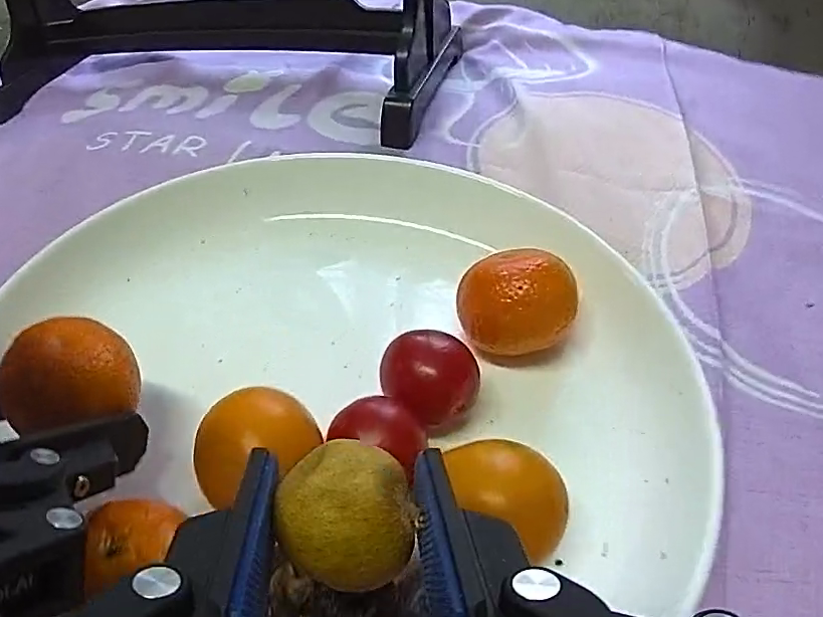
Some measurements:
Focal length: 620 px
Q: Would a person carrying the purple cloth at column 821, row 195 over to the orange at column 513, row 299 have to move it toward the right or the left side of the photo?
A: left
Q: Quick one: the orange at column 513, row 299 narrower than 24 mm?
A: No.
Q: Relative to where the purple cloth at column 821, row 195 is in the frame, is the orange at column 513, row 299 up or down?
A: down
